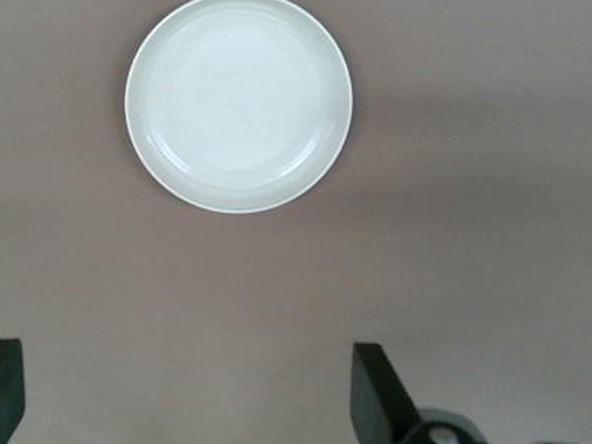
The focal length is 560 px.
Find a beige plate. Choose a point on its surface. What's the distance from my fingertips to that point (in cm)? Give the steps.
Where the fingertips would meet: at (192, 355), depth ≈ 16.4 cm
Beige plate: at (238, 100), depth ≈ 50.6 cm
Forward = object depth - fingertip depth = 50.6 - 16.4 = 34.2 cm
Right of the fingertips ≈ 1.9 cm
Down from the fingertips ≈ -10.6 cm
Distance = √(forward² + right² + down²) = √(34.2² + 1.9² + (-10.6)²) = 35.9 cm
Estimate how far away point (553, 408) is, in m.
0.61
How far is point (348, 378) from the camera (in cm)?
59.5
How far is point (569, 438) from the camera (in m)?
0.62
